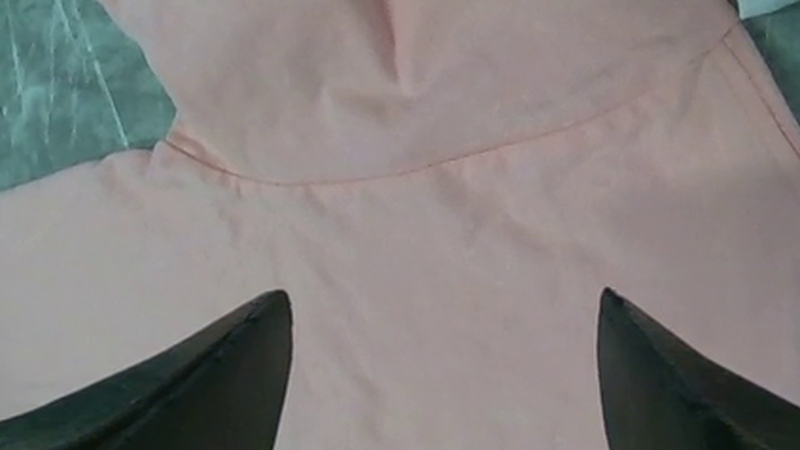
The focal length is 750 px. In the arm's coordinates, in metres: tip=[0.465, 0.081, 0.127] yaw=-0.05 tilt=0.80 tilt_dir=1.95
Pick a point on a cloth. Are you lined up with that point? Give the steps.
Cloth: pixel (458, 123)
Spot straight below the gripper: (586, 225)
Offset right in the image ≈ -0.046 m
Offset up in the image ≈ 0.033 m
Image right, in the arm's axes = (cos(yaw), sin(yaw)) = (cos(-0.05), sin(-0.05)) = (0.999, -0.050)
Image up, in the arm's axes = (-sin(yaw), cos(yaw)) = (0.050, 0.999)
Move = offset right × image right + offset up × image up = -0.046 × (0.999, -0.050) + 0.033 × (0.050, 0.999) = (-0.044, 0.035) m
Target = tip + move = (0.465, 0.081) + (-0.044, 0.035) = (0.421, 0.116) m
Length of the move = √((-0.044)² + 0.035²) = 0.056 m
Lined up (within 0.02 m)? 0.056 ≥ 0.02, so no
